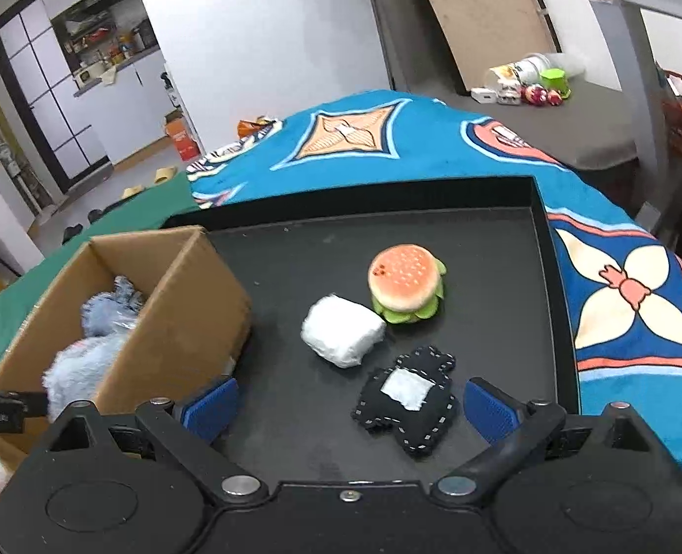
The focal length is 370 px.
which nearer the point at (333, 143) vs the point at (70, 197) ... the point at (333, 143)
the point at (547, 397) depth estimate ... 184 millimeters
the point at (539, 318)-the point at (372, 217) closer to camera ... the point at (539, 318)
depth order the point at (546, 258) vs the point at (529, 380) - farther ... the point at (546, 258)
